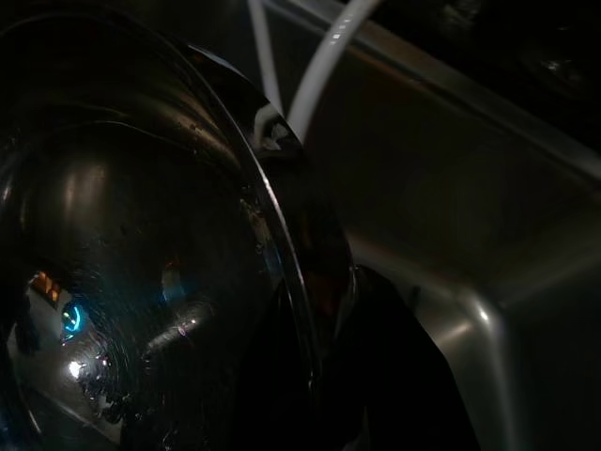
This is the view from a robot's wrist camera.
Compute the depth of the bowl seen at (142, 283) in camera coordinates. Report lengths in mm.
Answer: 141 millimeters
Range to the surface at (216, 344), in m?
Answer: 0.124 meters
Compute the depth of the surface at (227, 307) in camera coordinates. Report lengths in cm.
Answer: 11.9 centimeters
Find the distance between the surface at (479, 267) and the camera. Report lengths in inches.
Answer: 16.9 inches
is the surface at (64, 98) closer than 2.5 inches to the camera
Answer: nope
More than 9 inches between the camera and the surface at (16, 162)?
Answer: nope
